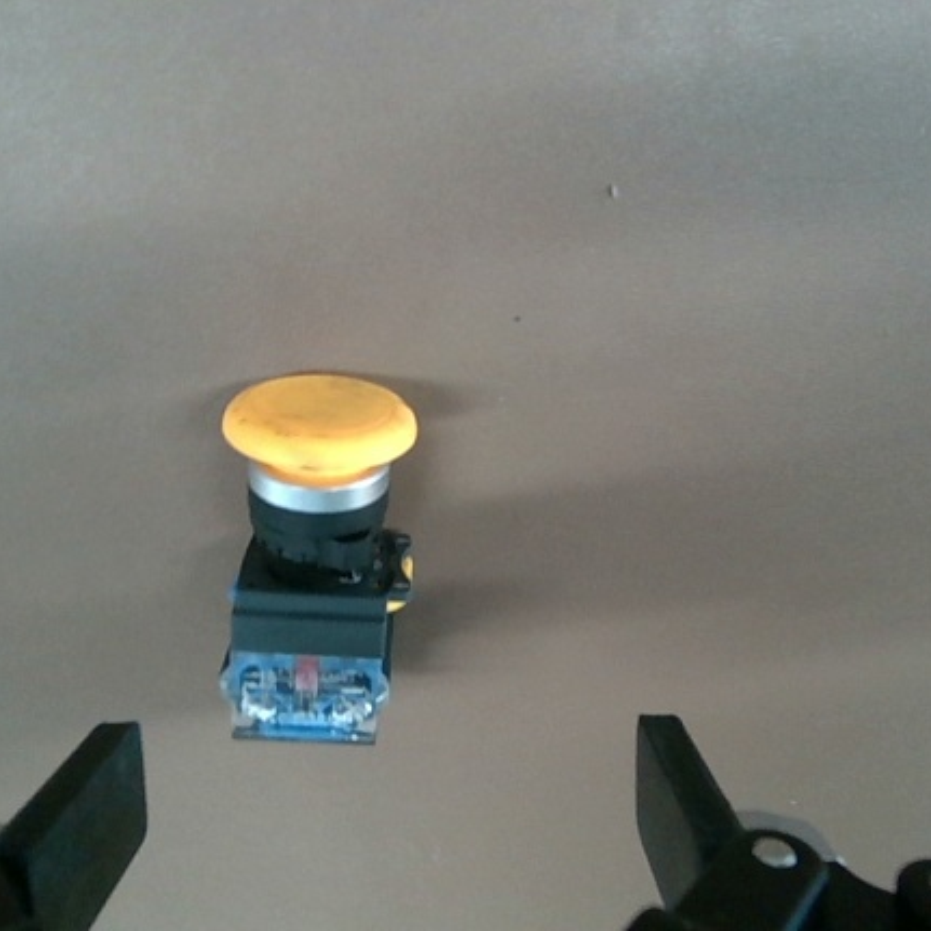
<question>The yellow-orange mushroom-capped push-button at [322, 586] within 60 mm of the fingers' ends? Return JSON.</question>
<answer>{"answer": true}</answer>
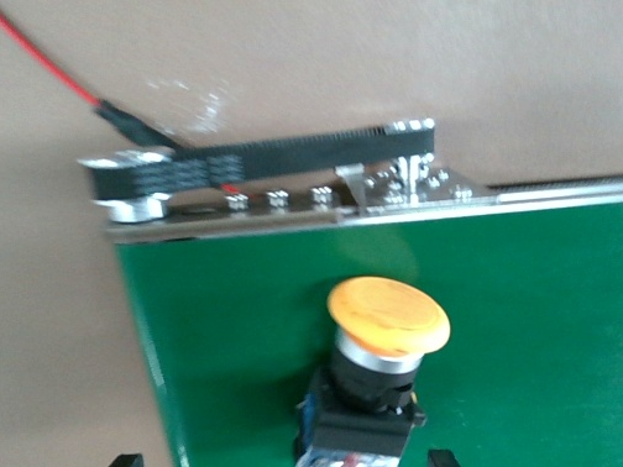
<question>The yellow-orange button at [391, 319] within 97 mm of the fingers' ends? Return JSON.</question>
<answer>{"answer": true}</answer>
